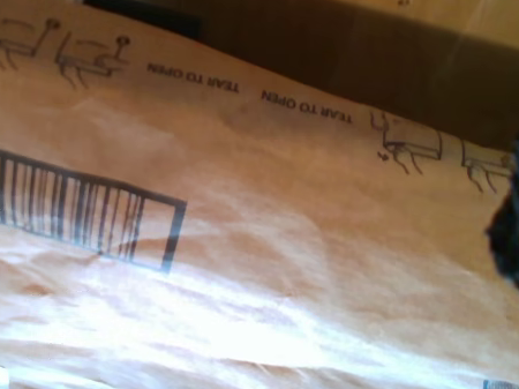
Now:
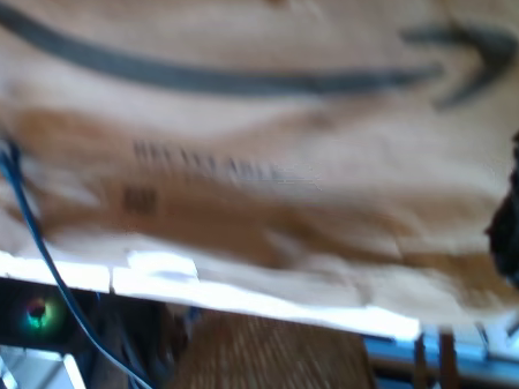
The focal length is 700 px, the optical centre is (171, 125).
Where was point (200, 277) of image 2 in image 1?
out of view
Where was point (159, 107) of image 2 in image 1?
out of view
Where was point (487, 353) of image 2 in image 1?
out of view
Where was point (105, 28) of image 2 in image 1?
out of view
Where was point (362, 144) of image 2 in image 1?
out of view
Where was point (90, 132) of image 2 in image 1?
out of view
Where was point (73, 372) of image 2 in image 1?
out of view
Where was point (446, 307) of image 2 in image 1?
out of view
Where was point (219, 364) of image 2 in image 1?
out of view
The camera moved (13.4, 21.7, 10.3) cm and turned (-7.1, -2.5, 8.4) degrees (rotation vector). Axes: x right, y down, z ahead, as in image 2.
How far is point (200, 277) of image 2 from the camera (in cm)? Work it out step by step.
Same point in image 1: out of view, so can't triangulate
Estimated depth ≈ 48.9 cm
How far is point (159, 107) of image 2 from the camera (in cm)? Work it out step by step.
Same point in image 1: out of view, so can't triangulate
Estimated depth ≈ 40.7 cm
